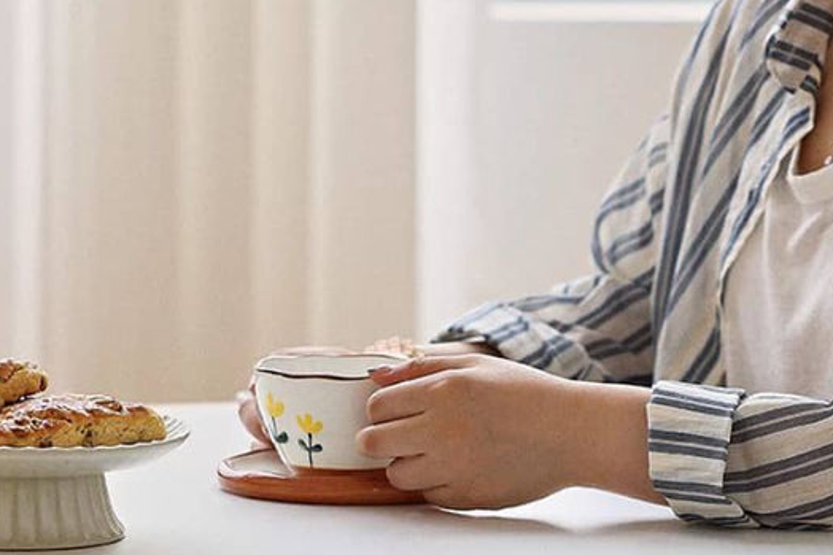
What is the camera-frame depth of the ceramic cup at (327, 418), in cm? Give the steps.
Opposite edges: (256, 363), (403, 363)
True size parallel to the image plane ≈ 7.0 cm
Size in the image = 403 - 256 = 147 px
Focal length ≈ 6180 px
Distance from the camera = focal length × true size / size in the image = 6180 × 7.0 / 147 = 294.3 cm
